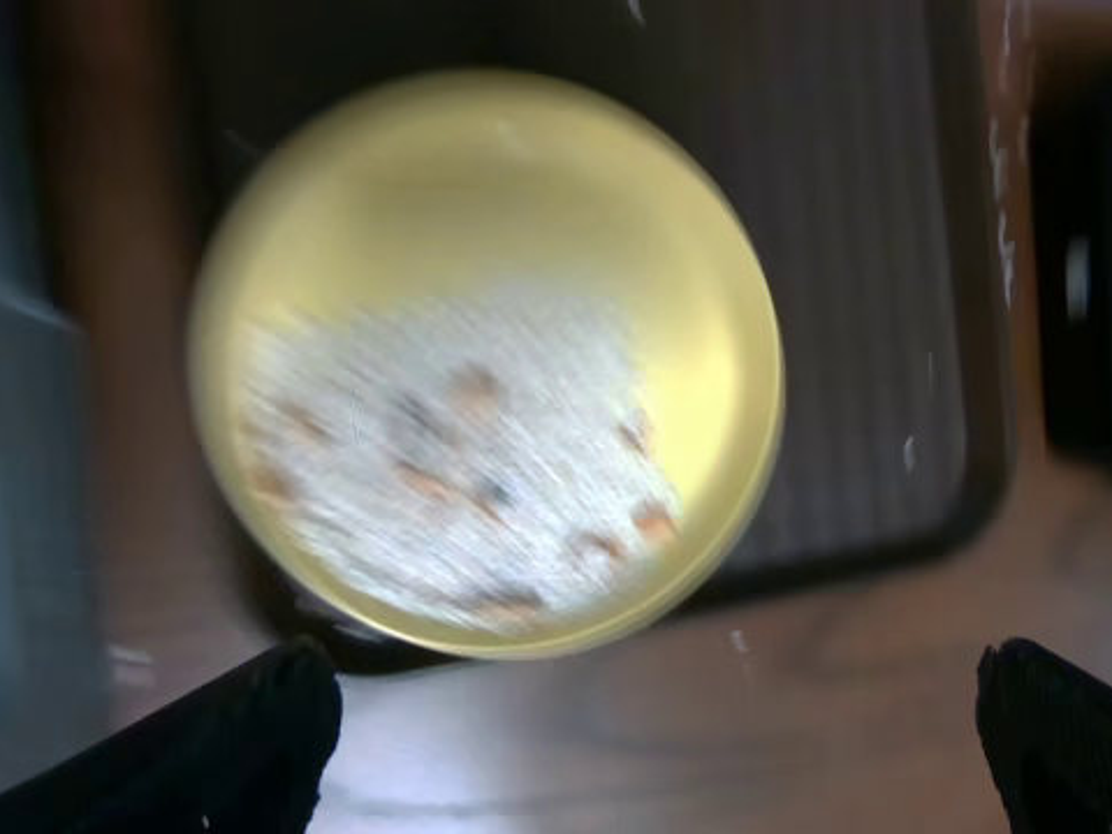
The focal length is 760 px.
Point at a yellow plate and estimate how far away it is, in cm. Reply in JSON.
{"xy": [473, 177], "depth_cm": 25.4}
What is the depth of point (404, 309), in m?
0.249
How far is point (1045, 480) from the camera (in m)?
0.345
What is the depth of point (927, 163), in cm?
32.0
